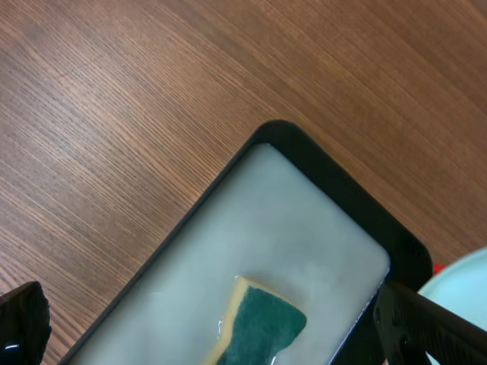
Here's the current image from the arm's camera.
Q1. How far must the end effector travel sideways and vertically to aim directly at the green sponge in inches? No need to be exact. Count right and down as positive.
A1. 2, 5

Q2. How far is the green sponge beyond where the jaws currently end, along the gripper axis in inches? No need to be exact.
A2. 4

